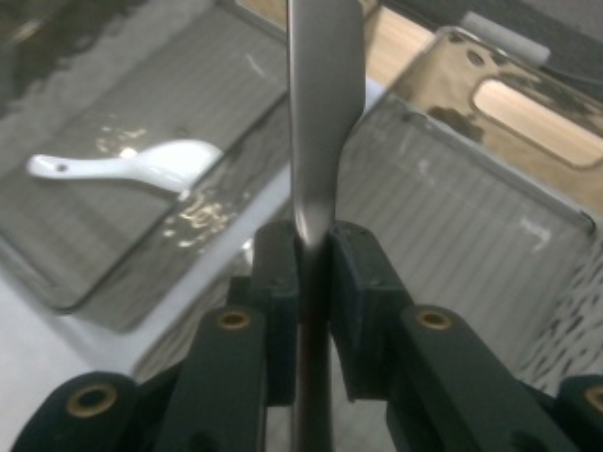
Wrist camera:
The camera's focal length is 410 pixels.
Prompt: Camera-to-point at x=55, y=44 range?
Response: The z-distance from the camera to the point at x=55, y=44 is 0.263m.

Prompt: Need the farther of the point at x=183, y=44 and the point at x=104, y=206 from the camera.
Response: Between the point at x=183, y=44 and the point at x=104, y=206, the greater distance from the camera belongs to the point at x=183, y=44.

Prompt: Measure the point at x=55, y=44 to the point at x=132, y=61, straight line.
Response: The distance separating the point at x=55, y=44 and the point at x=132, y=61 is roughly 0.058m.

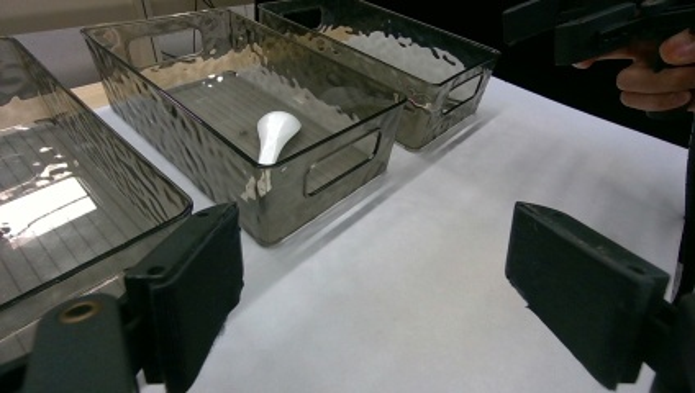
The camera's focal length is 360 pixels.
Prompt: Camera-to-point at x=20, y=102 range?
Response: The z-distance from the camera to the point at x=20, y=102 is 0.309m.

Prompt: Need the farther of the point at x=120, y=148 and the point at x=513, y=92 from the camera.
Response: Between the point at x=120, y=148 and the point at x=513, y=92, the greater distance from the camera belongs to the point at x=513, y=92.

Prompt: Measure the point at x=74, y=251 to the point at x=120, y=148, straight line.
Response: The distance separating the point at x=74, y=251 and the point at x=120, y=148 is roughly 0.080m.

